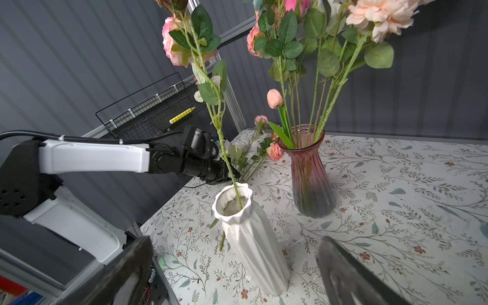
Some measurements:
Q1. Could you tell me whether the ribbed white vase at x=250, y=237 would fit into a gap 0.046 m wide?
A1. no

